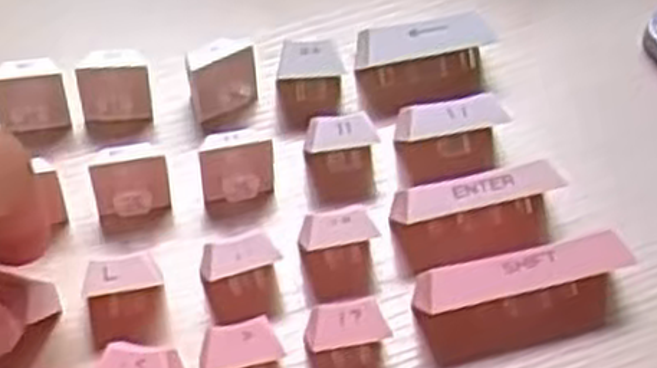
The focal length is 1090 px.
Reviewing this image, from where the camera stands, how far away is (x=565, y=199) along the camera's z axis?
27.9 centimetres

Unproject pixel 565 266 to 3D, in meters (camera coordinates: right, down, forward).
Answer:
(0.054, 0.019, 0.246)

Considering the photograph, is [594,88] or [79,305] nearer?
[79,305]

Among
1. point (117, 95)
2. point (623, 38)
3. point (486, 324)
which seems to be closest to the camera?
point (486, 324)

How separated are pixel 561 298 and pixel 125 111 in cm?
11.8

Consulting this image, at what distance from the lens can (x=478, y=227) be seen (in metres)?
0.265

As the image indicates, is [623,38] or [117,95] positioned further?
[623,38]

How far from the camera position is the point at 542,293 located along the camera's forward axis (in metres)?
0.251

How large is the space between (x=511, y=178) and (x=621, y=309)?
0.041m

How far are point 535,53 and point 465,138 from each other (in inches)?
1.80

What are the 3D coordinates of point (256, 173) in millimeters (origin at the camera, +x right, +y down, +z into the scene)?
(-18, -3, 266)

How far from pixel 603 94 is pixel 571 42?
2.1cm

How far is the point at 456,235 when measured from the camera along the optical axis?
0.265m

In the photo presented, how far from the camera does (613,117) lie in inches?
11.51

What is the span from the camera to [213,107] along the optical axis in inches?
10.97

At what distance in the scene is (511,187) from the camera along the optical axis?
0.259 metres

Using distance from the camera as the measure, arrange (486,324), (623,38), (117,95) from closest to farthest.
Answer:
(486,324) < (117,95) < (623,38)

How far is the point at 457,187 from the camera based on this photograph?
0.257m

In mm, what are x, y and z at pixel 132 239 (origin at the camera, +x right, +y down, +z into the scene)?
(-47, 13, 264)

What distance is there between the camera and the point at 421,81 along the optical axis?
0.957 ft

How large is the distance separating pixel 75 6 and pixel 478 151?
122 mm

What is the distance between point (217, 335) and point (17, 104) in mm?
84

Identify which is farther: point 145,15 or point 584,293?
point 145,15
